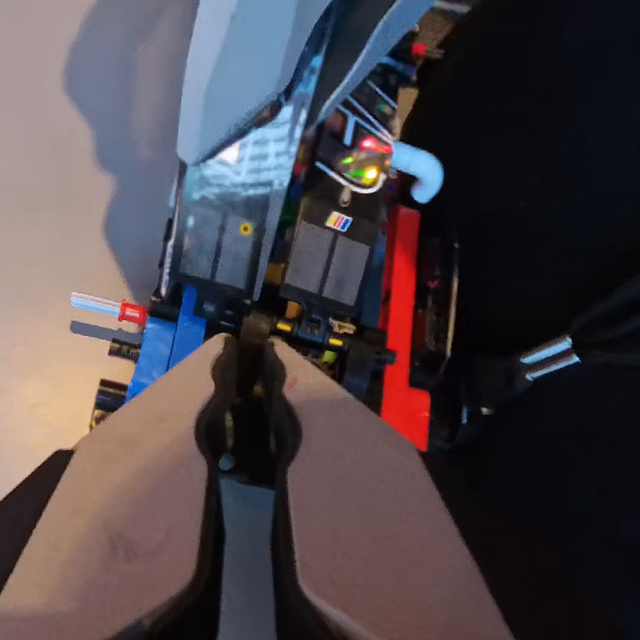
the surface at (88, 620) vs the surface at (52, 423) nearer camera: the surface at (88, 620)
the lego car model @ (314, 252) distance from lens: 6 inches
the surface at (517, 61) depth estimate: 8 inches
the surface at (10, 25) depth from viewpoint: 9 inches
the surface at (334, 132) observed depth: 7 inches
